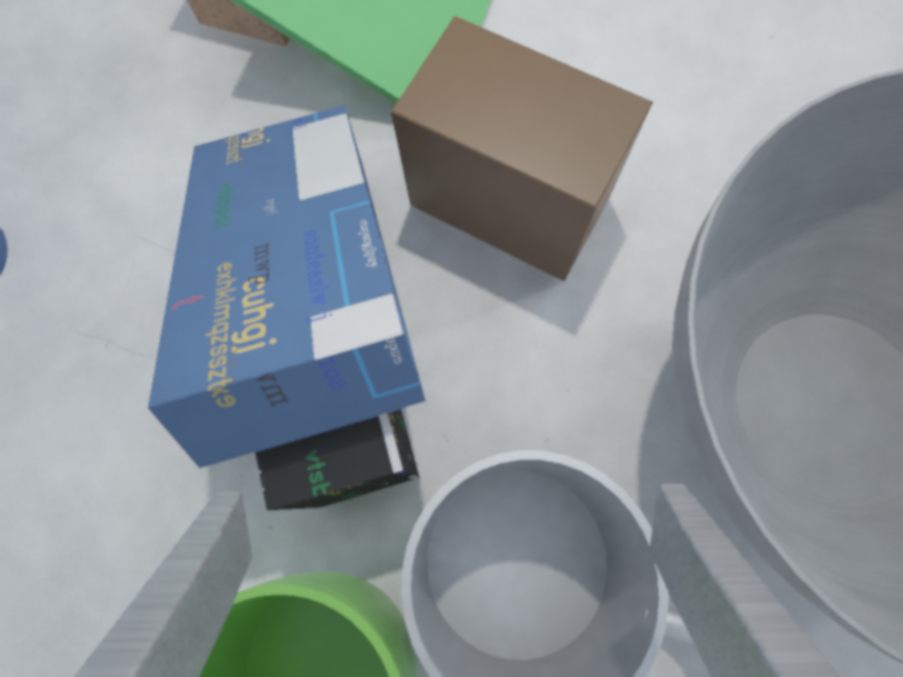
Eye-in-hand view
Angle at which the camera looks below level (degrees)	75
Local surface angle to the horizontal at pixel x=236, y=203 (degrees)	30
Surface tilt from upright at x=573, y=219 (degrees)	0
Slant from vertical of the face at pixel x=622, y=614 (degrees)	0
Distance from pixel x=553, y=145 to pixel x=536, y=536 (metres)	0.173
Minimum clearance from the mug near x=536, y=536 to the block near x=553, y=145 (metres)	0.096
